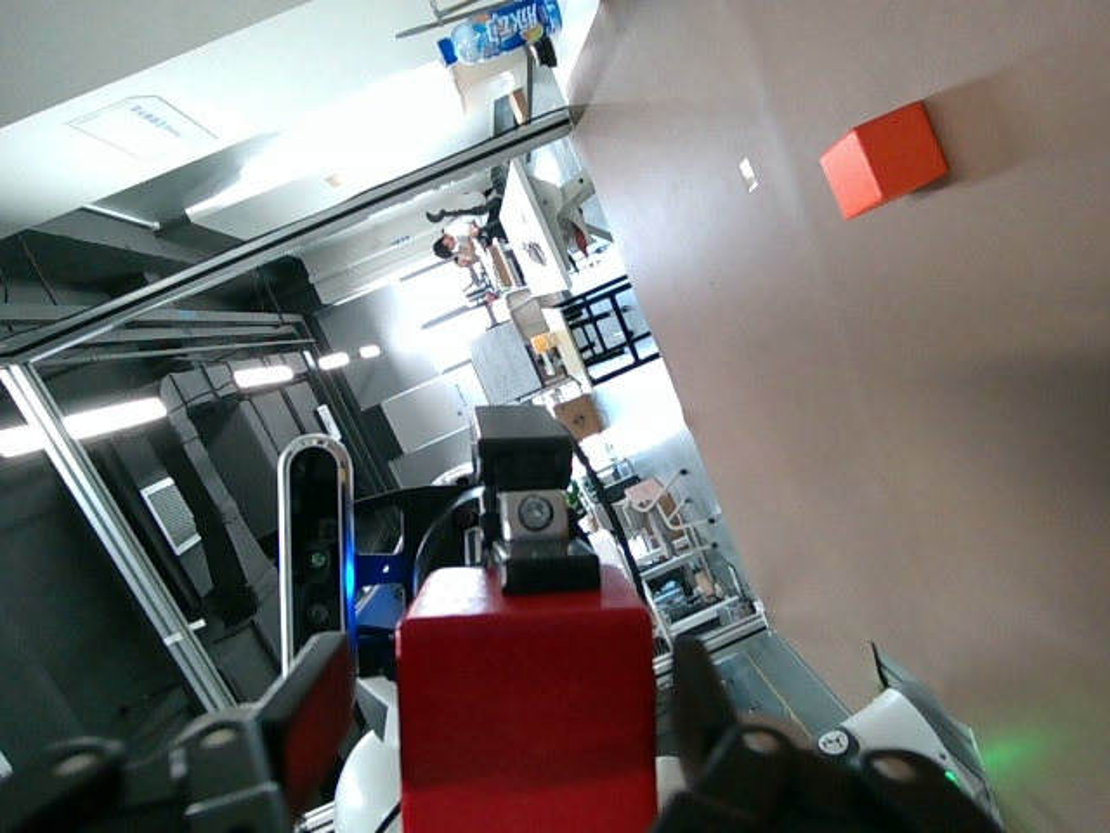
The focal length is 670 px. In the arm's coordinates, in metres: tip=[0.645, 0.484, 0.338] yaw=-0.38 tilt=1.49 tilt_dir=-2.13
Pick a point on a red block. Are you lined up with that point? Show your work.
Red block: pixel (526, 696)
Spot straight below the gripper: (515, 663)
Gap right in the picture ≈ 0.008 m
Gap up in the picture ≈ 0.002 m
Picture right, in the arm's axes = (cos(yaw), sin(yaw)) = (cos(-0.38), sin(-0.38)) = (0.929, -0.371)
Picture up, in the arm's axes = (-sin(yaw), cos(yaw)) = (0.371, 0.929)
Move = gap right × picture right + gap up × picture up = 0.008 × (0.929, -0.371) + 0.002 × (0.371, 0.929) = (0.008, -0.001) m
New position = tip + move = (0.645, 0.484) + (0.008, -0.001) = (0.653, 0.483) m
Length of the move = √(0.008² + (-0.001)²) = 0.008 m
Lined up (within 0.02 m)? 0.008 < 0.02, so yes
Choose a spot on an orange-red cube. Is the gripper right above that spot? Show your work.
Orange-red cube: pixel (883, 157)
Spot straight below the gripper: (515, 663)
Gap right in the picture ≈ -0.136 m (measured parallel to the ground, though from here the point appears right of the landing spot)
Gap up in the picture ≈ -0.241 m (measured parallel to the ground, though from here the point appears above the landing spot)
Picture right, in the arm's axes = (cos(yaw), sin(yaw)) = (cos(-0.38), sin(-0.38)) = (0.929, -0.371)
Picture up, in the arm's axes = (-sin(yaw), cos(yaw)) = (0.371, 0.929)
Move = gap right × picture right + gap up × picture up = -0.136 × (0.929, -0.371) + (-0.241) × (0.371, 0.929) = (-0.216, -0.173) m
New position = tip + move = (0.645, 0.484) + (-0.216, -0.173) = (0.429, 0.311) m
Length of the move = √((-0.216)² + (-0.173)²) = 0.277 m
Lined up (within 0.02 m)? 0.277 ≥ 0.02, so no
